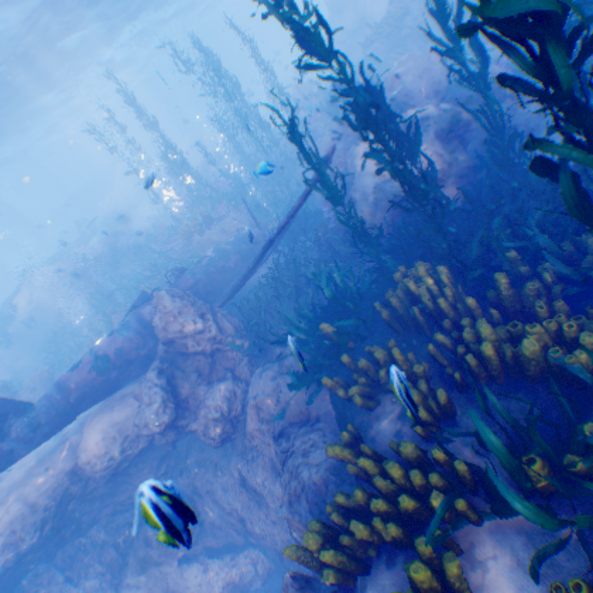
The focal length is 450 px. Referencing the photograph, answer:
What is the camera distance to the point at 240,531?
1206 centimetres

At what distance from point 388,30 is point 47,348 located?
21934 millimetres

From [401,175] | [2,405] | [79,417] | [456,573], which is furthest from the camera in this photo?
[79,417]

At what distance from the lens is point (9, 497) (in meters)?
11.0

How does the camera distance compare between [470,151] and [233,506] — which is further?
[470,151]

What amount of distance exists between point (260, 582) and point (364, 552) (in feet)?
25.9

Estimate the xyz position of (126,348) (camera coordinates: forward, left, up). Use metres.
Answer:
(11.76, 4.59, -1.35)

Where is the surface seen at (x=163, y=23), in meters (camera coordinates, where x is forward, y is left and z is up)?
(39.49, 12.53, 25.54)

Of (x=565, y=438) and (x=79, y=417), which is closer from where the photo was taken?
(x=565, y=438)

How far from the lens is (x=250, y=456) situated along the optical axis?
1015 centimetres

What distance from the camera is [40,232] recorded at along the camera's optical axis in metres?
47.0

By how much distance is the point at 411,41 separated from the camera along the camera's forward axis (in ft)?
65.4

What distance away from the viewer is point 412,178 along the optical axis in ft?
21.5

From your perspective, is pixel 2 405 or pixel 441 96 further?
pixel 441 96

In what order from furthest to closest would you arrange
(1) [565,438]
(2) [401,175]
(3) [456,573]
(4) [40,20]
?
(4) [40,20] → (2) [401,175] → (1) [565,438] → (3) [456,573]

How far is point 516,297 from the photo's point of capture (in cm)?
621

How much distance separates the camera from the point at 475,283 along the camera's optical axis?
705 centimetres

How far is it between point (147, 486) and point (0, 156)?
46278 millimetres

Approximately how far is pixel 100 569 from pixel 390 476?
35.9ft

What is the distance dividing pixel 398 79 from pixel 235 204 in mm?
8242

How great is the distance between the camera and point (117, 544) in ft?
40.0

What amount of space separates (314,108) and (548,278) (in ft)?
91.0

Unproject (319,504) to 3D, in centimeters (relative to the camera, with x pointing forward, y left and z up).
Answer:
(635, -27, -278)
